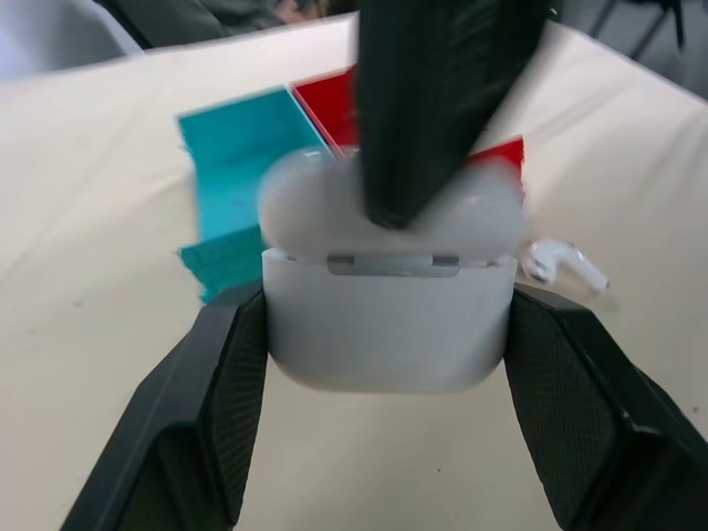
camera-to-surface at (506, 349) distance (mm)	94
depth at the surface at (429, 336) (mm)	83
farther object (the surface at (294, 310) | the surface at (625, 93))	surface at (625, 93)
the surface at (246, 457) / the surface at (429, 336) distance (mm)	39
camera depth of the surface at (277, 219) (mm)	79
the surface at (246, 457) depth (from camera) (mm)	76
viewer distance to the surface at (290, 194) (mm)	77
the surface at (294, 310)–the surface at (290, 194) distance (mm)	23
